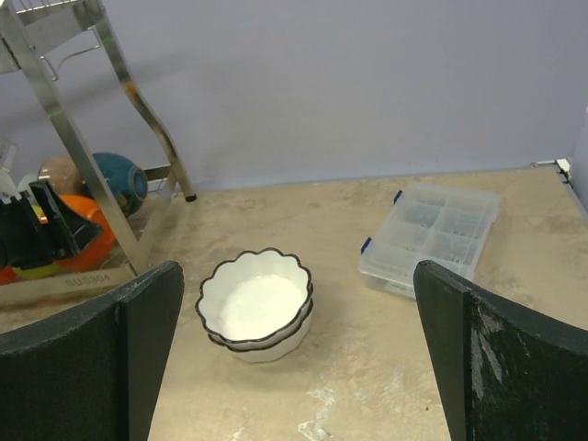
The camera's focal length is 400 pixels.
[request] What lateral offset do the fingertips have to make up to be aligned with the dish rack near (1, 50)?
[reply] Left by 28.7 cm
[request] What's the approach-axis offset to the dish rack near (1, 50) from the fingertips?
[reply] 28.7 cm
